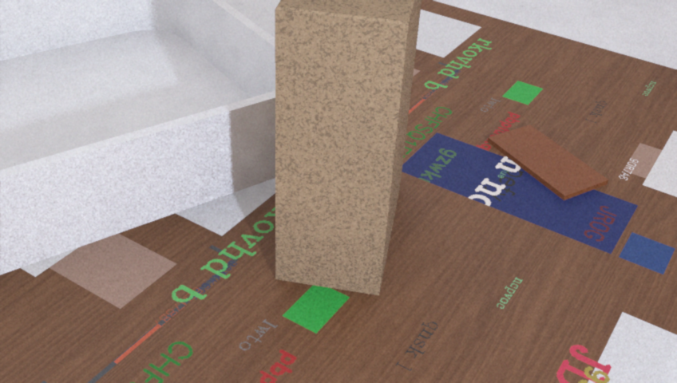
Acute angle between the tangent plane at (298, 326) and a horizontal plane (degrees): 0
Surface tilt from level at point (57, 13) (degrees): 90
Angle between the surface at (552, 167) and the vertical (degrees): 90
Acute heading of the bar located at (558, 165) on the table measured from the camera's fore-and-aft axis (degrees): 32
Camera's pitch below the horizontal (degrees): 37
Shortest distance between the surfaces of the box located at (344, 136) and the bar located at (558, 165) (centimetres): 7
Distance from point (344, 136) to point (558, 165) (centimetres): 19
